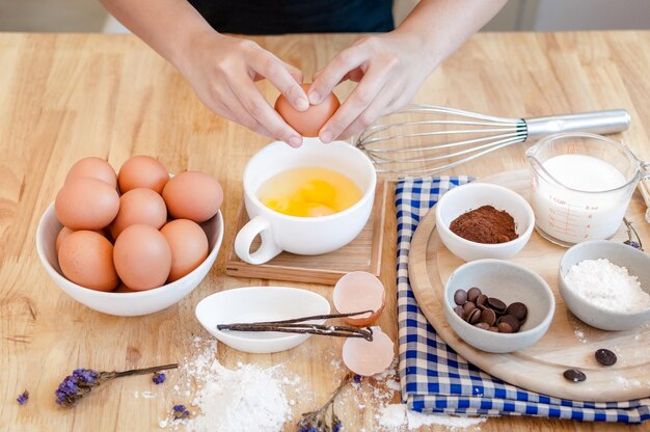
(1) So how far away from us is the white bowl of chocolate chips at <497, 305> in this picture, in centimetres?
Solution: 96.0 cm
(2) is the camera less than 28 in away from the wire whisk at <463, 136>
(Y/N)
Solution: N
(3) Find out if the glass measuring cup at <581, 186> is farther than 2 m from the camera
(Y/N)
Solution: N
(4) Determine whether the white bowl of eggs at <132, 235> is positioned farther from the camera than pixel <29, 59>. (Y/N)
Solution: N
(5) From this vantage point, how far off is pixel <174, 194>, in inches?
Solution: 39.4 in
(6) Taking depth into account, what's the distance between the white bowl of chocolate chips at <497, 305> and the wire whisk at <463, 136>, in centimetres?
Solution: 30.4 cm
